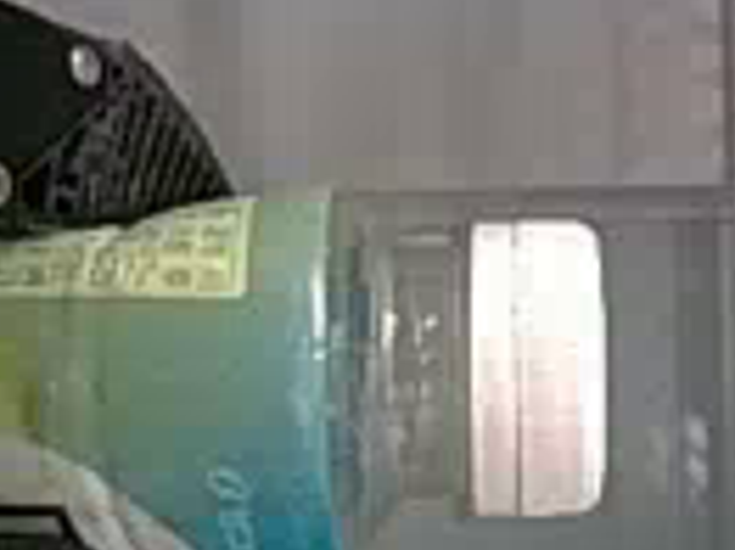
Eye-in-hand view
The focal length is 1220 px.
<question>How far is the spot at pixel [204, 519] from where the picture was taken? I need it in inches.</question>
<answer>6.2 in</answer>
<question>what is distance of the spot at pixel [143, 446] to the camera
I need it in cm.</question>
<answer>15.5 cm</answer>
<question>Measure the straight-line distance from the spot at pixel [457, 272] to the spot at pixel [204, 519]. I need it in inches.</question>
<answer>1.8 in</answer>
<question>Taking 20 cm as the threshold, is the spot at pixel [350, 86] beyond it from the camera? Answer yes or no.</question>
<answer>Yes</answer>
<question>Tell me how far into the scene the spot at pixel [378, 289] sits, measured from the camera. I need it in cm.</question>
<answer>16.5 cm</answer>
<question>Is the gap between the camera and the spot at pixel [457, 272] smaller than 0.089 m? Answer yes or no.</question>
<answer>No</answer>
